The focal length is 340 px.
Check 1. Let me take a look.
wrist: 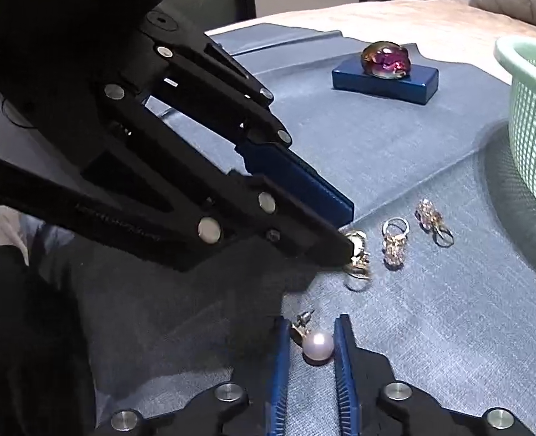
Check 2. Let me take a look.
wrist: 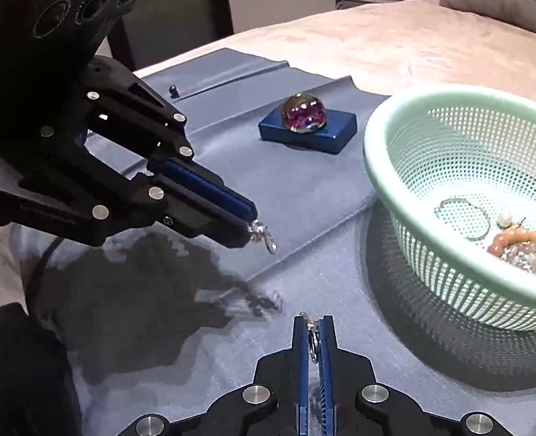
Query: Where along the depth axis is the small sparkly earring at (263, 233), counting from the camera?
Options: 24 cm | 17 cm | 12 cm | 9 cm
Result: 17 cm
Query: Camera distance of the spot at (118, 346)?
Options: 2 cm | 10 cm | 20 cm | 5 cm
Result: 20 cm
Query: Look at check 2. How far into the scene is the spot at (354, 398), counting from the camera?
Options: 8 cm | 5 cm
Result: 8 cm
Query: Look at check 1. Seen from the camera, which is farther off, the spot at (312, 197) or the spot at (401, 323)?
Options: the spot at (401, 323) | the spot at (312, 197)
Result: the spot at (312, 197)
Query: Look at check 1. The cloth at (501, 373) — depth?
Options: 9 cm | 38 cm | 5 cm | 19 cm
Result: 9 cm
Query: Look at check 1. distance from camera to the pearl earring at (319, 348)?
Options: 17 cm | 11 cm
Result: 11 cm
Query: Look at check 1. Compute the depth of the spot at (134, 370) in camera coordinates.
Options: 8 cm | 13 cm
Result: 13 cm
